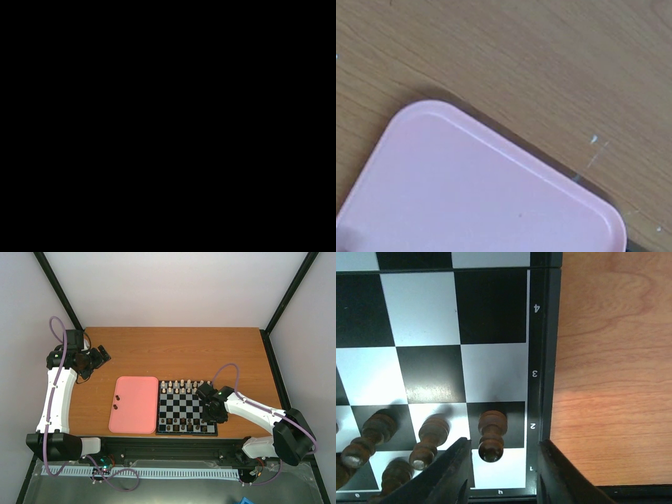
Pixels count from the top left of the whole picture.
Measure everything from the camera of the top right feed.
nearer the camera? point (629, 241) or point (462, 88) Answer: Point (462, 88)
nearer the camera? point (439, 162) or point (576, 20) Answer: Point (439, 162)
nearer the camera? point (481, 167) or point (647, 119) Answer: Point (481, 167)
